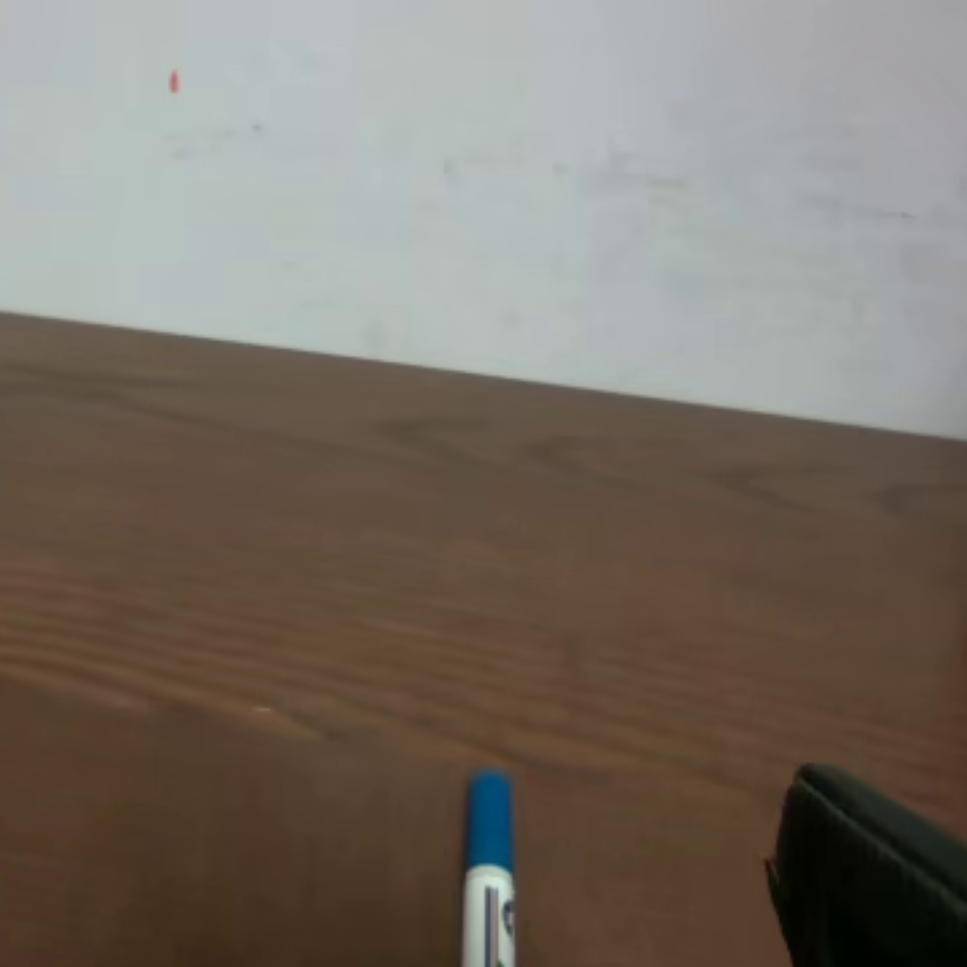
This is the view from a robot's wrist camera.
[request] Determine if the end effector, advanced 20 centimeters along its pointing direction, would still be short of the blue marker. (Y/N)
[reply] N
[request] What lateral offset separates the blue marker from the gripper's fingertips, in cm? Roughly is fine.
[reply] 4 right
